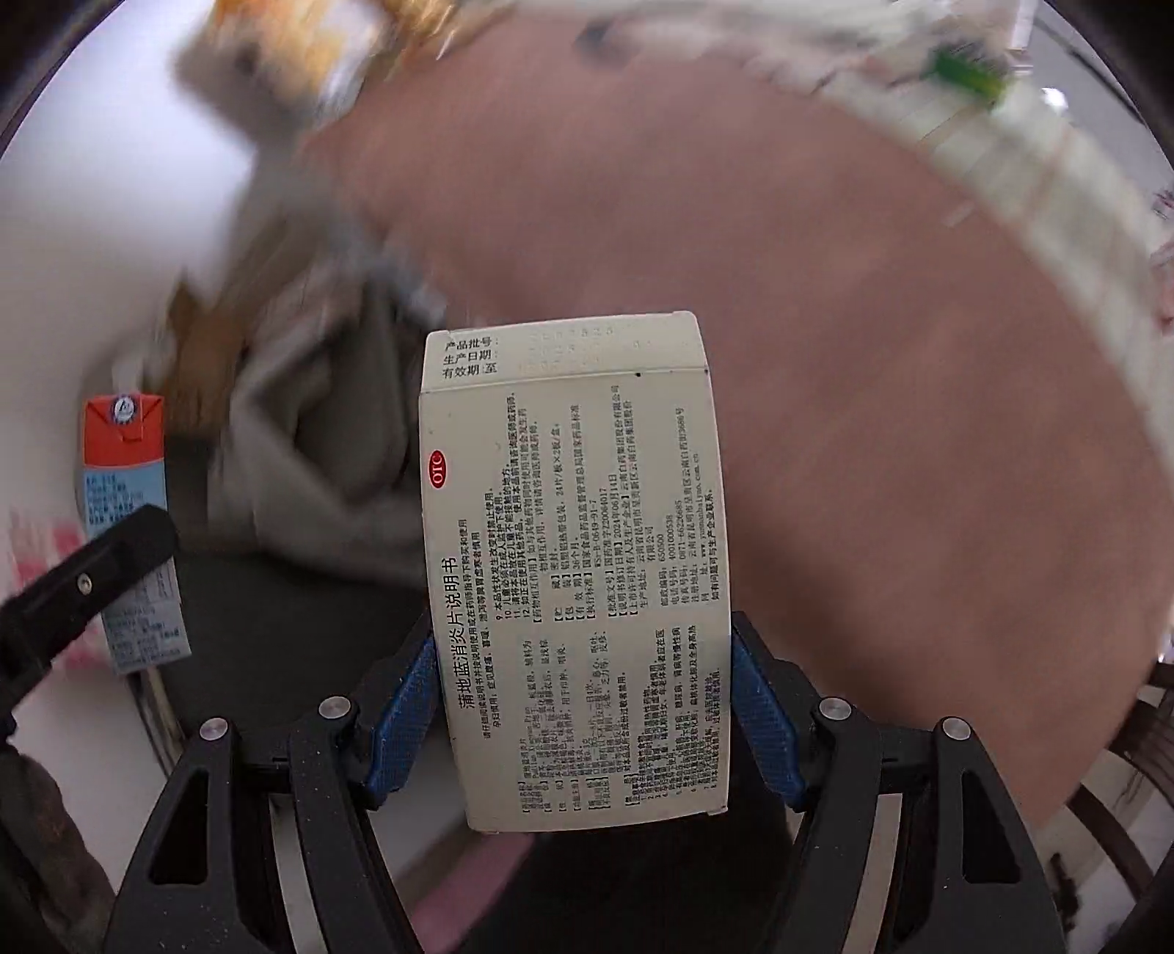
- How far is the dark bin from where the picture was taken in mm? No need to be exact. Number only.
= 565
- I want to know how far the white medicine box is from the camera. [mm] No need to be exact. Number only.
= 95
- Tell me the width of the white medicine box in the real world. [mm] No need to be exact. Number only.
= 67
